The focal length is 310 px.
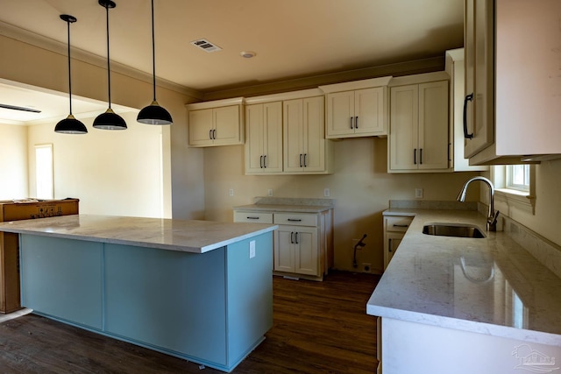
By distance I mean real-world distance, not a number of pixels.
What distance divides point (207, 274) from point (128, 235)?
0.65 metres

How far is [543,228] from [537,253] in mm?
157

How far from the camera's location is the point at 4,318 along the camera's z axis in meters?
2.87

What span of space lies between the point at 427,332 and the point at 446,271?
1.46ft

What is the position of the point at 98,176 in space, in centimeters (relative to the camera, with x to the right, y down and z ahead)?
(-379, -22, 643)

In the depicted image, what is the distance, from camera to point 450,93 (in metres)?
3.13

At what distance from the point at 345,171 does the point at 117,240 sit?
294cm

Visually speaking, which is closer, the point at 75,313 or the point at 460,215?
the point at 75,313

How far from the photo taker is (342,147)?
4.17 meters

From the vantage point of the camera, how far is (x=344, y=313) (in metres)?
2.92

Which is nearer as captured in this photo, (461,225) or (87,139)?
(461,225)

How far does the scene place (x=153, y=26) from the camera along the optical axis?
267 cm

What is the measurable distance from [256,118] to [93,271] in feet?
9.06

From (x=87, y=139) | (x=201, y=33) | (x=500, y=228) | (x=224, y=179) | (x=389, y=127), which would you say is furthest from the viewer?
(x=87, y=139)

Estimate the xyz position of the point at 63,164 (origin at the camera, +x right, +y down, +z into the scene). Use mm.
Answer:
(-4852, -510, 6902)

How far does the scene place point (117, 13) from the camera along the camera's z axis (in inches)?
102

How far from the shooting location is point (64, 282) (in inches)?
104

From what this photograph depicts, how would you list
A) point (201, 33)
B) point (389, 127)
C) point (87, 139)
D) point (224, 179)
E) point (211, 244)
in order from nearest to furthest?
point (211, 244) < point (201, 33) < point (389, 127) < point (224, 179) < point (87, 139)

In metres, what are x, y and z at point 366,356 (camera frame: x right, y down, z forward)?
(0.62, 1.22, 2.21)

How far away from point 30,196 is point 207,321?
7913mm

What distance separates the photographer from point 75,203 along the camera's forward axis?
3617 millimetres

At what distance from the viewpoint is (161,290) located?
7.13 ft

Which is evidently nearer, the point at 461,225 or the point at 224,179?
the point at 461,225
